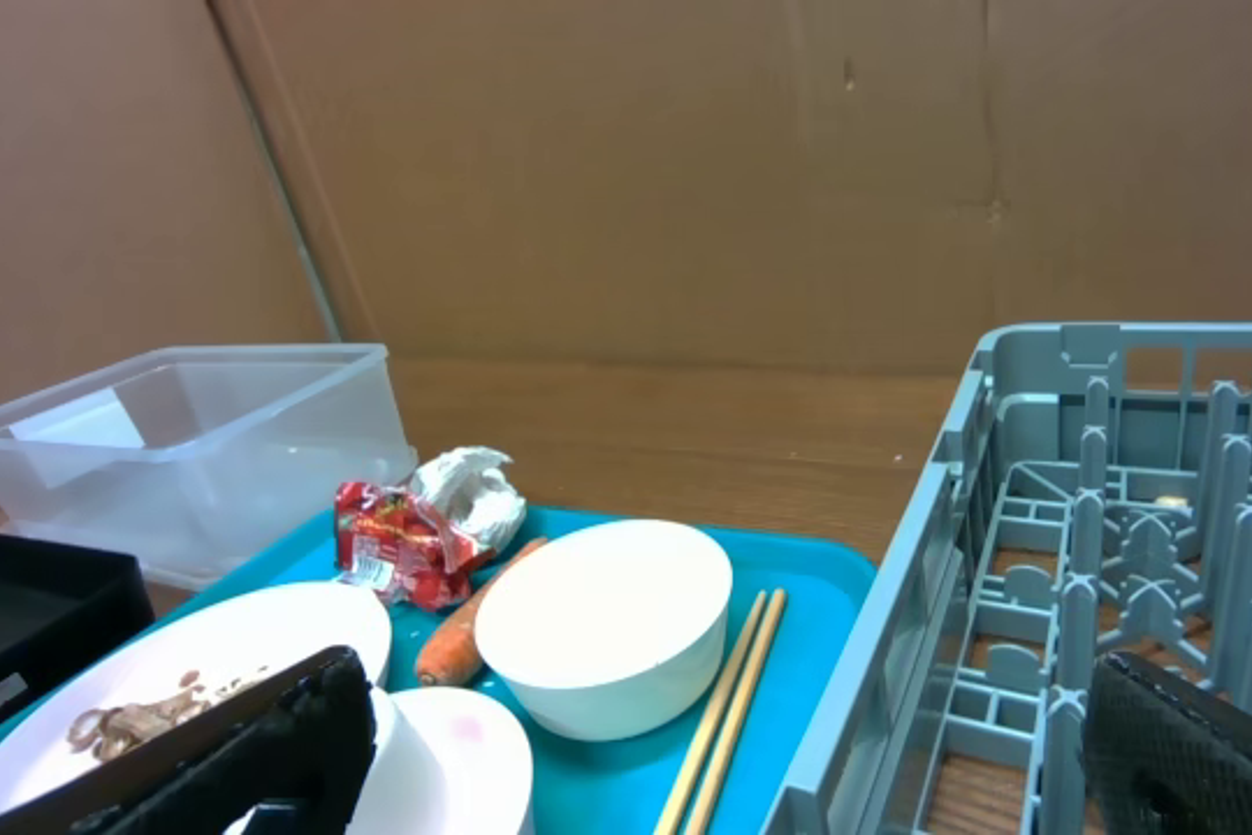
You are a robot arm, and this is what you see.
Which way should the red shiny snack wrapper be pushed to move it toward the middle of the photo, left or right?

right

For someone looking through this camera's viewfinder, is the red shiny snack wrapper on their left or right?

left

